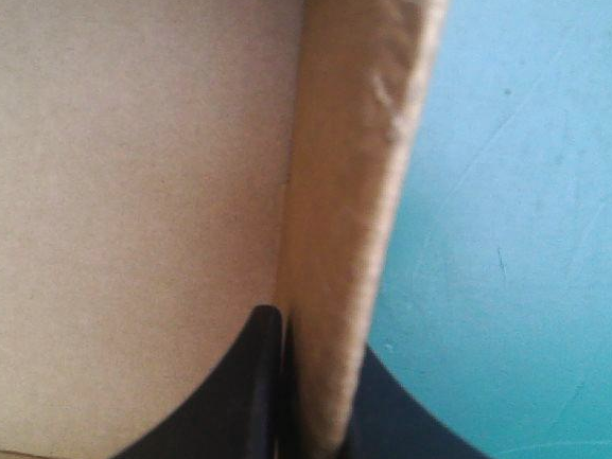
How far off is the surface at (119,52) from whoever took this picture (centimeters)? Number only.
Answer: 15.6
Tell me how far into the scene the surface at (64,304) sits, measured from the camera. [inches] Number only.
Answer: 7.0
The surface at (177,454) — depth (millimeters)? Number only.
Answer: 66
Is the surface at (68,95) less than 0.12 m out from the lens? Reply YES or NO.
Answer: NO
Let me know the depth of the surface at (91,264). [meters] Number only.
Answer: 0.174
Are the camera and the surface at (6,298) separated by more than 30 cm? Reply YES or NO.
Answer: NO
